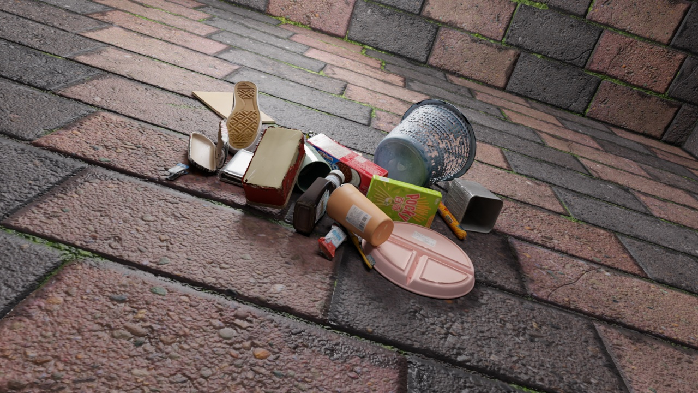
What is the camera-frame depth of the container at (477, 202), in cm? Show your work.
Opposite edges: (445, 195), (497, 218)
True size parallel to the image plane ≈ 13.5 cm
Apparent size = √((497 - 445)² + (218 - 195)²) = 57 px
Focal length ≈ 500 px
Distance from the camera = focal length × true size / apparent size = 500 × 13.5 / 57 = 118.4 cm
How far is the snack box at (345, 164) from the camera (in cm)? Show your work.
Opposite edges: (315, 134), (386, 176)
True size parallel to the image plane ≈ 18.9 cm
Apparent size = √((386 - 315)² + (176 - 134)²) = 82 px
Distance from the camera = focal length × true size / apparent size = 500 × 18.9 / 82 = 115.2 cm
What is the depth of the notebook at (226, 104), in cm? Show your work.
Opposite edges: (192, 92), (275, 122)
True size parallel to the image plane ≈ 25.0 cm
Apparent size = √((275 - 192)² + (122 - 92)²) = 88 px
Distance from the camera = focal length × true size / apparent size = 500 × 25.0 / 88 = 142.0 cm
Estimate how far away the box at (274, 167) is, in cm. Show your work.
Opposite edges: (288, 128), (260, 206)
True size parallel to the image plane ≈ 16.4 cm
Apparent size = √((288 - 260)² + (206 - 128)²) = 83 px
Distance from the camera = focal length × true size / apparent size = 500 × 16.4 / 83 = 98.8 cm
